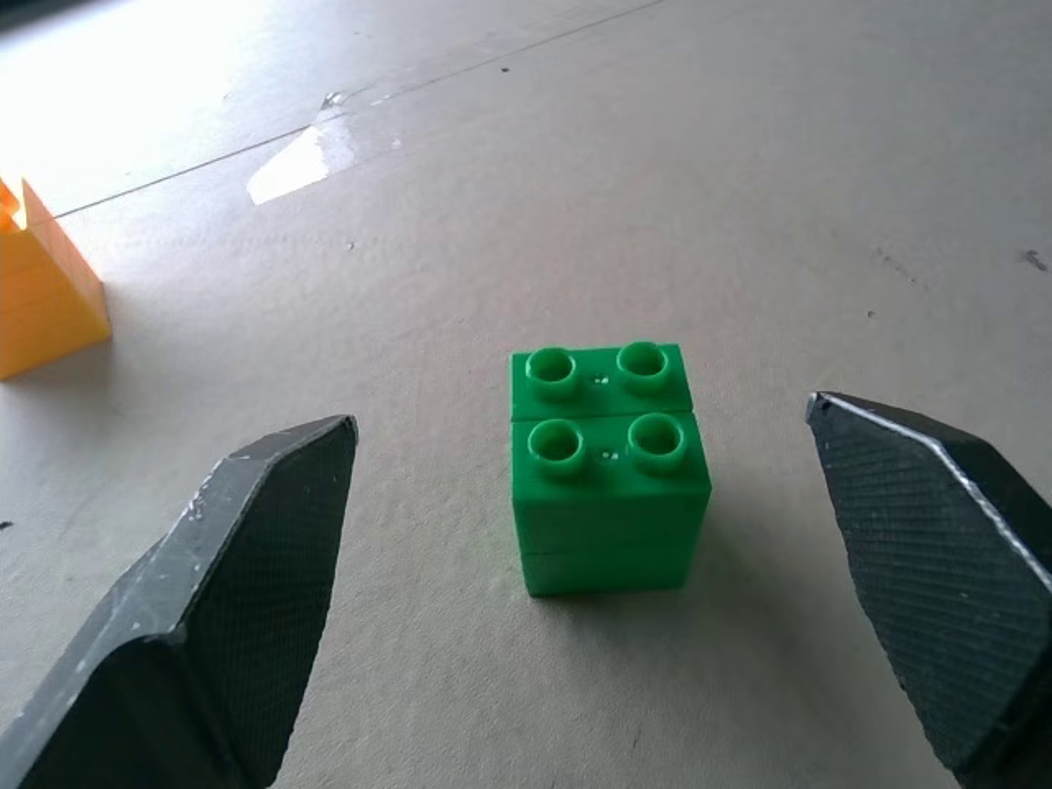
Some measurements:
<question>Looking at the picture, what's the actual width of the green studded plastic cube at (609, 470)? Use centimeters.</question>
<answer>3.2</answer>
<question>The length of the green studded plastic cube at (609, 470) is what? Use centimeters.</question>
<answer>4.8</answer>
